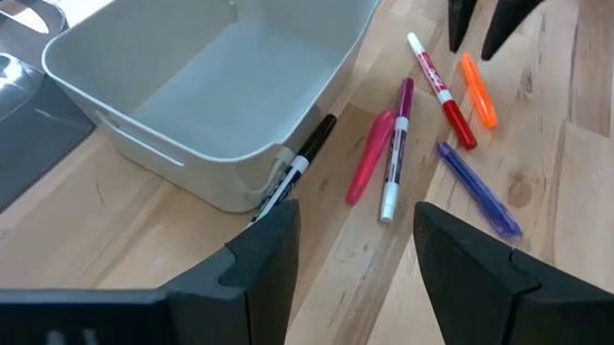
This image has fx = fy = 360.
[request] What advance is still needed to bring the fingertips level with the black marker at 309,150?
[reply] Around 16.9 centimetres forward.
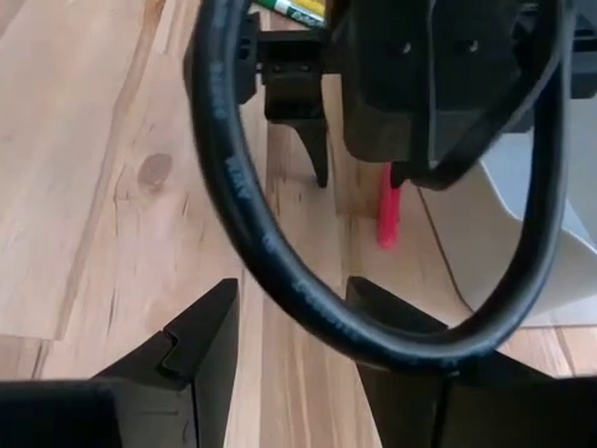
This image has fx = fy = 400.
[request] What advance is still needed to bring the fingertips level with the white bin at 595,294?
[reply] Around 6.2 centimetres forward.
